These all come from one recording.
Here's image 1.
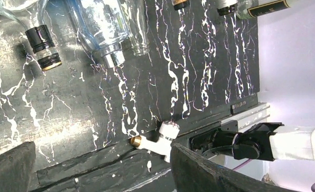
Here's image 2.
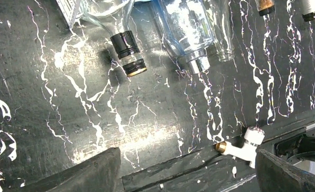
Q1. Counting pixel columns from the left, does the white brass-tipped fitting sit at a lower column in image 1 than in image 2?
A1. Yes.

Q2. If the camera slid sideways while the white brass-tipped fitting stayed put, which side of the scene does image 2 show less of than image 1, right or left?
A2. Right.

